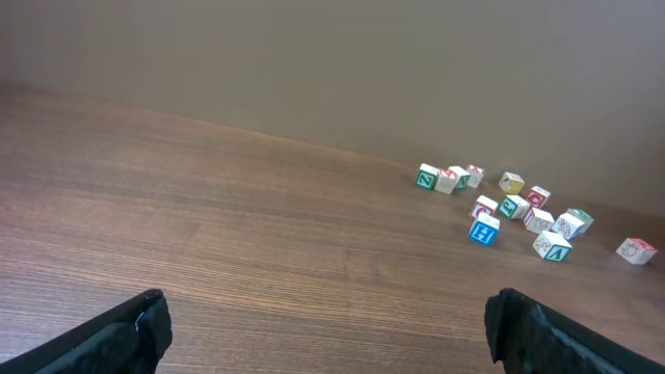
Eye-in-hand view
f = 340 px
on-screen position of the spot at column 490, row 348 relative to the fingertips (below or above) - Below.
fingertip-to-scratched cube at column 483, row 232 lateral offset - Right by 205 mm.
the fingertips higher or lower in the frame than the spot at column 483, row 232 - Lower.
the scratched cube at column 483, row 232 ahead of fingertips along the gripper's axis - 317 mm.
